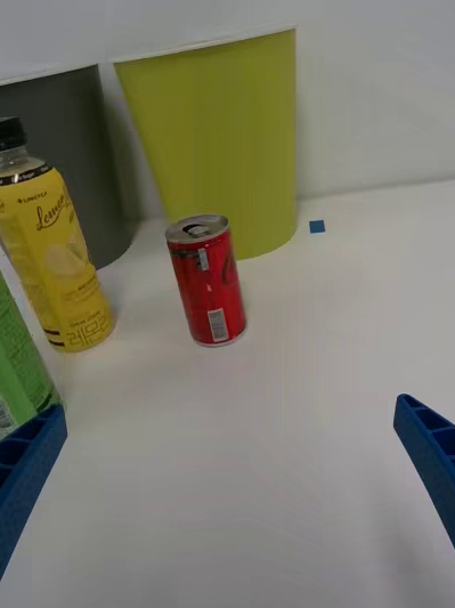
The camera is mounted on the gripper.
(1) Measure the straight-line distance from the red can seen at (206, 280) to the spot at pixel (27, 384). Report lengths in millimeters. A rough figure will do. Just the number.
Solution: 150
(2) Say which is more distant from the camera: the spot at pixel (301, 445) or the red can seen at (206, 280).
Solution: red can seen at (206, 280)
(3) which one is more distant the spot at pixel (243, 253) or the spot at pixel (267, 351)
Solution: spot at pixel (243, 253)
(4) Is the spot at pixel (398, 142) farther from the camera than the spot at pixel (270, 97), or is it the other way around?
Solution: spot at pixel (398, 142)
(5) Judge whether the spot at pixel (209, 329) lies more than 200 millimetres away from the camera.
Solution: Yes
